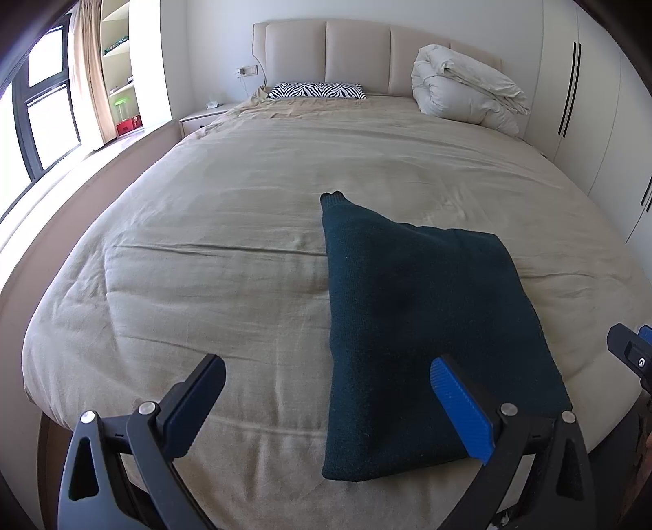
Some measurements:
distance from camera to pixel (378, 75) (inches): 49.3
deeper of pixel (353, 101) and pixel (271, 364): pixel (353, 101)
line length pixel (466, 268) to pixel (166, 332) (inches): 12.5
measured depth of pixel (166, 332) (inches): 8.4
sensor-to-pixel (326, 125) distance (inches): 27.4
